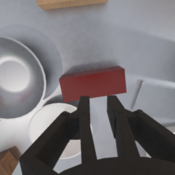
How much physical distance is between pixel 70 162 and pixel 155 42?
0.995 ft

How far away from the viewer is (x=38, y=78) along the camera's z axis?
253 mm

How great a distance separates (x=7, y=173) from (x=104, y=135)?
206 millimetres

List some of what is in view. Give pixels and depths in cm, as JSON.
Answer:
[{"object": "bowl", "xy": [5, 78], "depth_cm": 26.0}, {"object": "block", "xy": [93, 83], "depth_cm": 23.0}]

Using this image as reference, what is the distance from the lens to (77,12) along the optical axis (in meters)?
0.236

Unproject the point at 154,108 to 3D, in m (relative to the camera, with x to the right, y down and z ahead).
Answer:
(0.136, 0.043, 0.287)

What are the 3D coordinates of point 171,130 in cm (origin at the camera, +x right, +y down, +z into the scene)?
(17.1, 8.7, 28.7)

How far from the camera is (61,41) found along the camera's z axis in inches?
9.77

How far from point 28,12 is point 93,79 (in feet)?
0.510

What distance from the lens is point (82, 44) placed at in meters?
0.250

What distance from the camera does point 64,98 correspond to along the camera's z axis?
23.6cm

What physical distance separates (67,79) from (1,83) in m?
0.131

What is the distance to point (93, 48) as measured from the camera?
0.253m

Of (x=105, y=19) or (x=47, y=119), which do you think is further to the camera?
(x=47, y=119)

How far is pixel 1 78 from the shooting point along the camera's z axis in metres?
0.260

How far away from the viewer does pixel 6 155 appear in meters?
0.294

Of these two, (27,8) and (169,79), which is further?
(169,79)

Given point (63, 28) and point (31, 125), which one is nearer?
point (63, 28)
